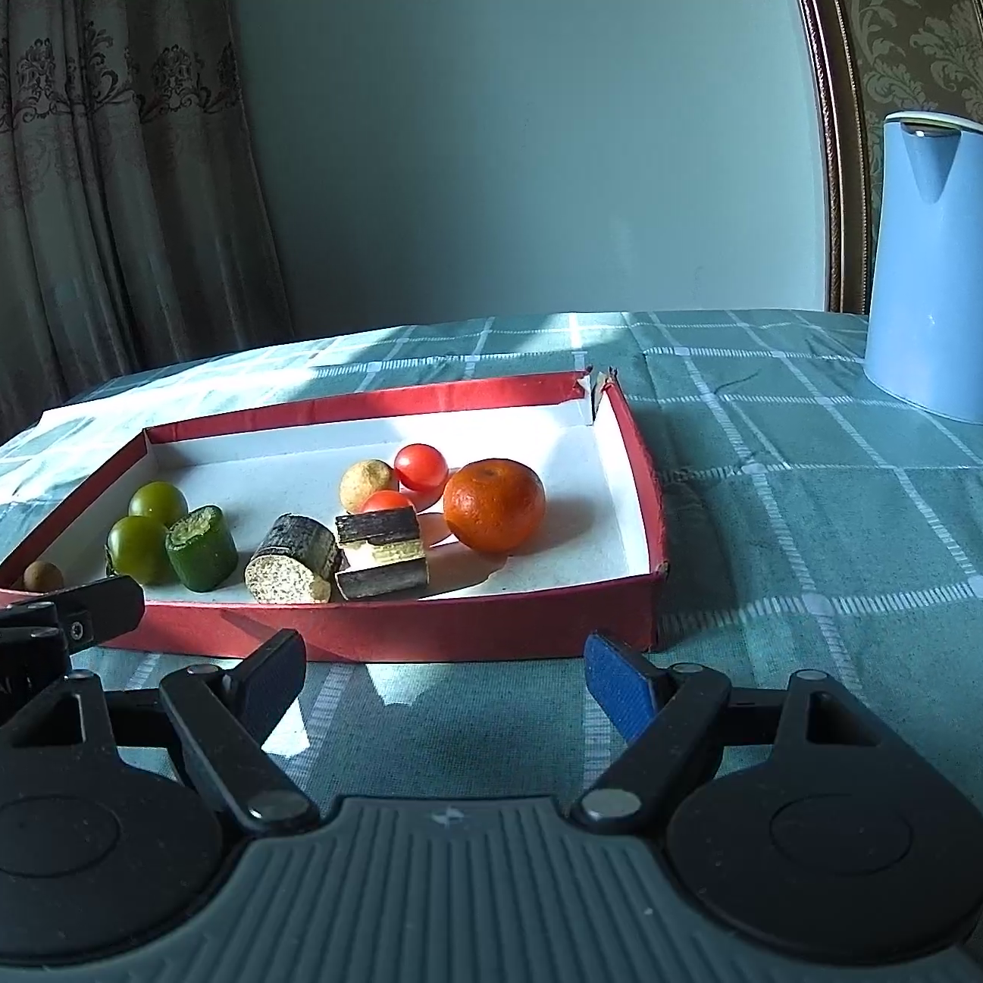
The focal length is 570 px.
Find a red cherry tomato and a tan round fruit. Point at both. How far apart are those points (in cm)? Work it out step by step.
Red cherry tomato: pixel (420, 464), depth ≈ 28.5 cm
Tan round fruit: pixel (365, 478), depth ≈ 27.2 cm
Gap in the image plane ≈ 2.7 cm
Depth gap = 28.5 - 27.2 = 1.3 cm
Distance = √(gap in the image plane² + depth gap²) = √(2.7² + 1.3²) = 3.0 cm
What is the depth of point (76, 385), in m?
0.86
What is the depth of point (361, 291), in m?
1.24
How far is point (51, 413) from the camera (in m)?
0.59
